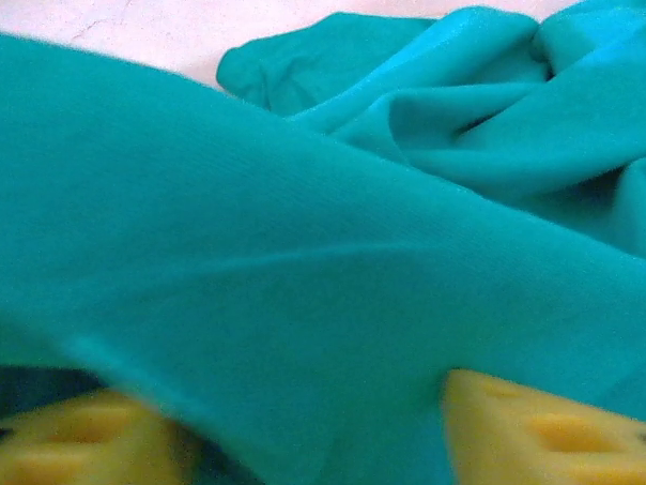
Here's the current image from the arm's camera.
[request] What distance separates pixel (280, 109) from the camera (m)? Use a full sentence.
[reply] From where the picture was taken, pixel (280, 109) is about 0.261 m away.
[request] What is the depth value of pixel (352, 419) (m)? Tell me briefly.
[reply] Along the camera's viewing axis, pixel (352, 419) is 0.087 m out.
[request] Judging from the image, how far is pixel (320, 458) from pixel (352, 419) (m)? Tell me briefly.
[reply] The Euclidean distance from pixel (320, 458) to pixel (352, 419) measures 0.011 m.
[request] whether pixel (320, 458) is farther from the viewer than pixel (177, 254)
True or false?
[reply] True.
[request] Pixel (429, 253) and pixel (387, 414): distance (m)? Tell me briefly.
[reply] The straight-line distance between pixel (429, 253) and pixel (387, 414) is 0.037 m.
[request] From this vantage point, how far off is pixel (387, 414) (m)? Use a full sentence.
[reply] In this image, the depth of pixel (387, 414) is roughly 0.091 m.
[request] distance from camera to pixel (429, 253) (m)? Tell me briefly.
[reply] The camera depth at pixel (429, 253) is 0.080 m.
